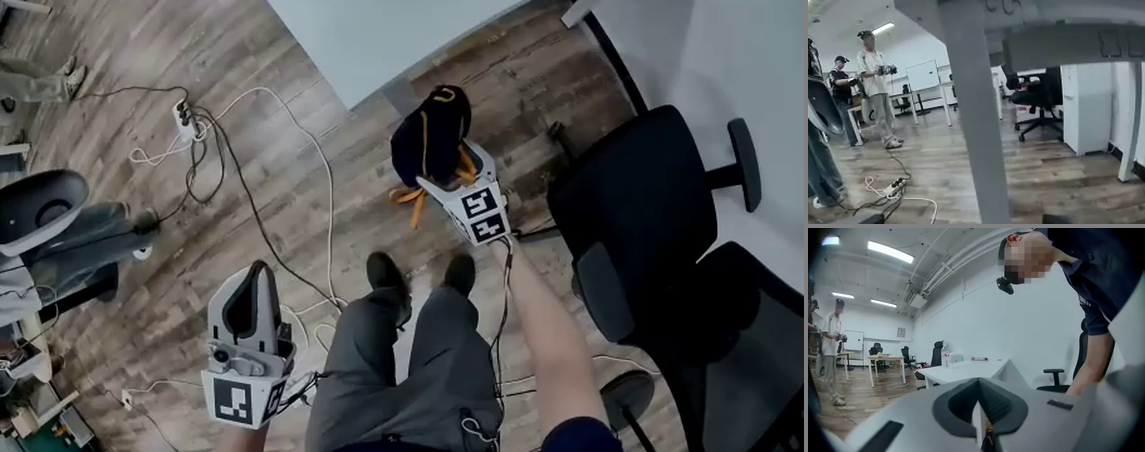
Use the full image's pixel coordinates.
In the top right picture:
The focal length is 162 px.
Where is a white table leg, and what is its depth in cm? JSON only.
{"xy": [977, 132], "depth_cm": 21.6}
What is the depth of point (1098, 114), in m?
0.938
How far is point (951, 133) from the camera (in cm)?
236.3
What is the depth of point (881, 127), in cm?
216.7
